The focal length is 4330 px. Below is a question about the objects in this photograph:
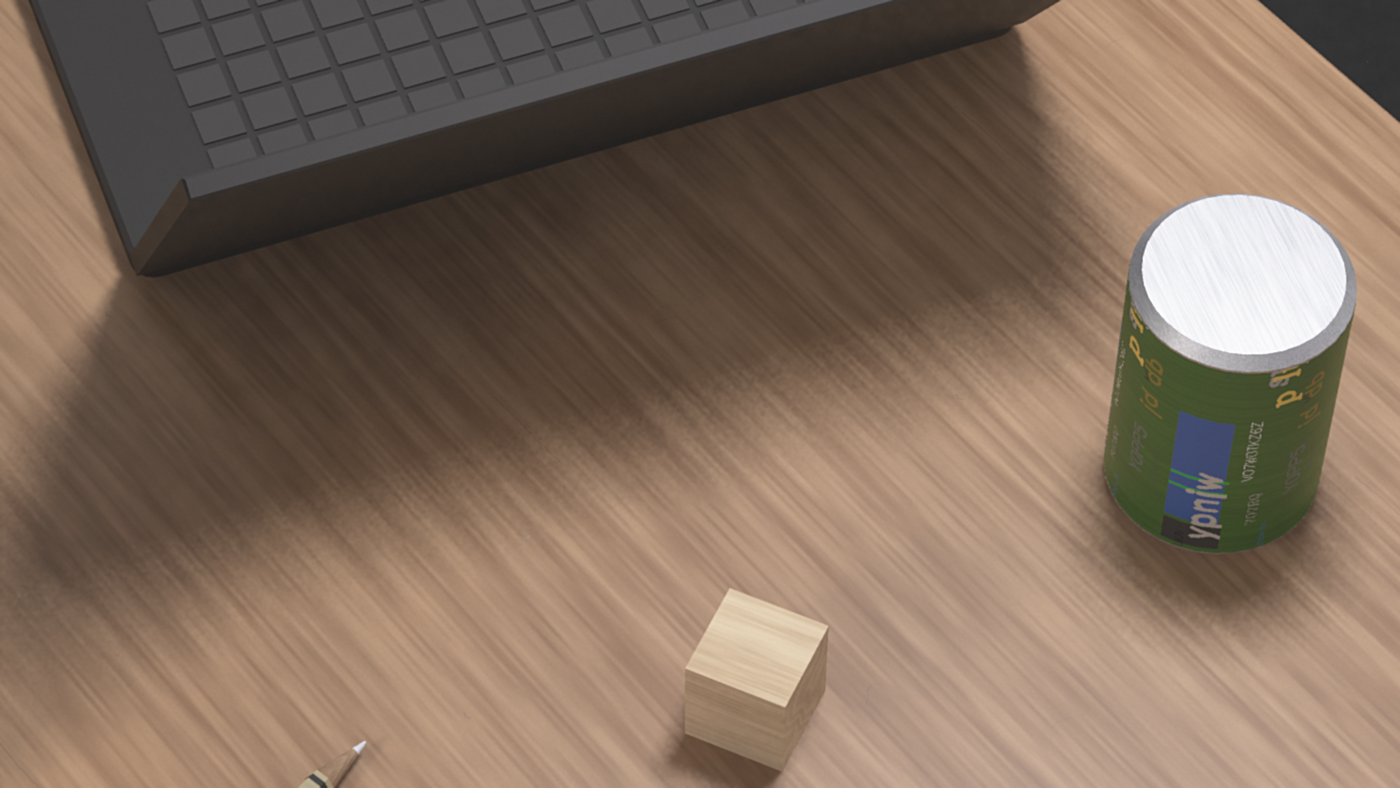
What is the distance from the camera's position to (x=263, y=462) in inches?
58.76

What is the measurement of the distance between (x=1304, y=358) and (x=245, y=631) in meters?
0.363

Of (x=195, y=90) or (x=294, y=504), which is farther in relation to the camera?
(x=195, y=90)

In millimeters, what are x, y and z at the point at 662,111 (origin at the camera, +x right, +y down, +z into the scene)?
(-13, -99, 1515)

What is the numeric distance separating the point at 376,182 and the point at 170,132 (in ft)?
0.466

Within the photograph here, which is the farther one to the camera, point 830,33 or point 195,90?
point 195,90

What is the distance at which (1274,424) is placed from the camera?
1.410 m

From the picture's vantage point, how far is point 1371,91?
2780 millimetres

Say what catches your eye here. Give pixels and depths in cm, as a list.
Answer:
- can [1227,372]: 138.6 cm

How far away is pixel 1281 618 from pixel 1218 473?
6.1 centimetres

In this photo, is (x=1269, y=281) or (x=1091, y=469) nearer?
(x=1269, y=281)

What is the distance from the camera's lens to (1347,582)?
146.5 cm

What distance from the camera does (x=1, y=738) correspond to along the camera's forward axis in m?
1.424

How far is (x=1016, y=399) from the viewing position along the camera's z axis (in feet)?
4.956

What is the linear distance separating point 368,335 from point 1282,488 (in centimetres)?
32.6

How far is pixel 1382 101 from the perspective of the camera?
9.105 ft

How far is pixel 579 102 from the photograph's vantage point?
139.0cm

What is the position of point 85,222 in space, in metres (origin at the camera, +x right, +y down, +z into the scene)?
(-0.221, -0.062, 1.556)
